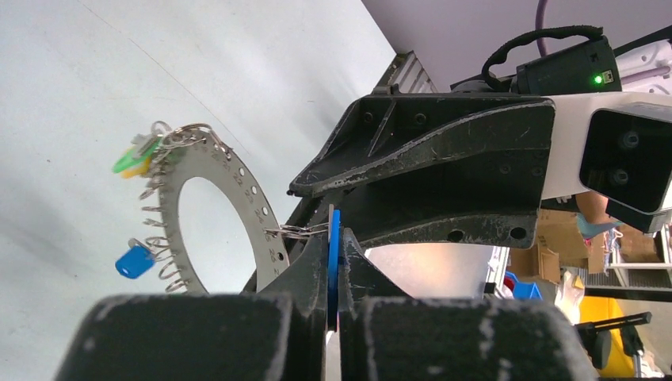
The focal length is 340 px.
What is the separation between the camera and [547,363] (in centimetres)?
3.1

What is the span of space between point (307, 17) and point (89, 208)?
43.5cm

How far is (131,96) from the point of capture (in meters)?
0.369

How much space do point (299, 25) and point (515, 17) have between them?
40.9 centimetres

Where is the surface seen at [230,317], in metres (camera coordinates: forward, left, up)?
(0.033, 0.011, -0.012)

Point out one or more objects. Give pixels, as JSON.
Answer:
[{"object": "small split ring", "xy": [297, 232]}, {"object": "blue-headed key", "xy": [133, 260]}, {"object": "keyring", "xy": [261, 226]}]

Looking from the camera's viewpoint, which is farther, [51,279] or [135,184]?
[135,184]

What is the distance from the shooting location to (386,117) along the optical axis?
7.19 inches

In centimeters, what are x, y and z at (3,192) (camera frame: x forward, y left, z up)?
(28.9, 28.6, -0.1)

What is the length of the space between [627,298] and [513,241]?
4023 mm

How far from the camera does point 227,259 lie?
41.2 cm

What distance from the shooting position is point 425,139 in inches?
6.18

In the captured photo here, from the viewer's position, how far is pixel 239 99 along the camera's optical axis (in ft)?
1.505

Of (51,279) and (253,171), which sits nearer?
(51,279)

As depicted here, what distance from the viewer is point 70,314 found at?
12.00 inches

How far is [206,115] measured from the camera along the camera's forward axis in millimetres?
424

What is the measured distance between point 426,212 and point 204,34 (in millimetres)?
403

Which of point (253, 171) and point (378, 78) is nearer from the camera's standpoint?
point (253, 171)
